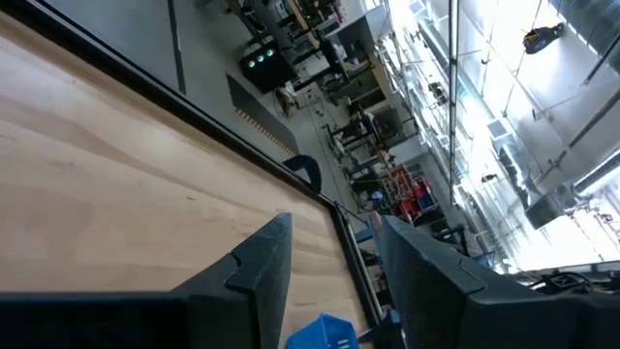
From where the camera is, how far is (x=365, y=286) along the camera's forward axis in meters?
0.756

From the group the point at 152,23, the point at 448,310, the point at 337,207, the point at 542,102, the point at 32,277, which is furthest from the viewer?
the point at 542,102

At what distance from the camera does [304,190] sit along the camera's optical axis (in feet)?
2.270

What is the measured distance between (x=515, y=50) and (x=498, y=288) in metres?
4.228

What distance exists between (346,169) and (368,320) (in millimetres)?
4097

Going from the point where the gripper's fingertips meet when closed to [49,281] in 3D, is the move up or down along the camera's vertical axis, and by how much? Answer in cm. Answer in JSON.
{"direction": "down", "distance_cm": 4.3}

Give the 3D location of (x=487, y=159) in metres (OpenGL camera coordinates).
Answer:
(2.384, 0.244, -4.234)

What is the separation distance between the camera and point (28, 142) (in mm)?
209

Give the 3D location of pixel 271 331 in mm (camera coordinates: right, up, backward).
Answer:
(-10, -39, -79)

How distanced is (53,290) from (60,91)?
159 millimetres

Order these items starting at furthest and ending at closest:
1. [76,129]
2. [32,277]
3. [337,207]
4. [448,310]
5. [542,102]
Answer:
[542,102] → [337,207] → [76,129] → [32,277] → [448,310]

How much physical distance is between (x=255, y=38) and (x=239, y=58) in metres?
0.602

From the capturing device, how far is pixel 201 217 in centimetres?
33.8

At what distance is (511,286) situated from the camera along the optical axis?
0.203 ft

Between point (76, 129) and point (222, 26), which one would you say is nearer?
point (76, 129)

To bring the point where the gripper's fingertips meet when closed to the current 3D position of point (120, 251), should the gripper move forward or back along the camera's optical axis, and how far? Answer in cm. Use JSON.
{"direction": "forward", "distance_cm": 12.4}

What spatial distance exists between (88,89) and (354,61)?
4.096m

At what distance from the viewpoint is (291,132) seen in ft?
12.522

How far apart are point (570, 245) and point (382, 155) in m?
2.472

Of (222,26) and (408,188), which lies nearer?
(222,26)

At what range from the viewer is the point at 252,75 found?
3.452 meters

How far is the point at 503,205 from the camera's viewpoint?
13.746ft

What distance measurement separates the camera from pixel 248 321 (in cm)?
6.3

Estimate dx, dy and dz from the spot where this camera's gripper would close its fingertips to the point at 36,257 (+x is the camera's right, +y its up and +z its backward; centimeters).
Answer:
(-17.3, -2.8, -7.4)

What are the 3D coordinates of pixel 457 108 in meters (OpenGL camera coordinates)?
(2.000, 0.953, -4.290)

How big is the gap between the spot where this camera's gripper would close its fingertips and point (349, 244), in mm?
704

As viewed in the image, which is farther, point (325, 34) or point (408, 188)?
point (408, 188)
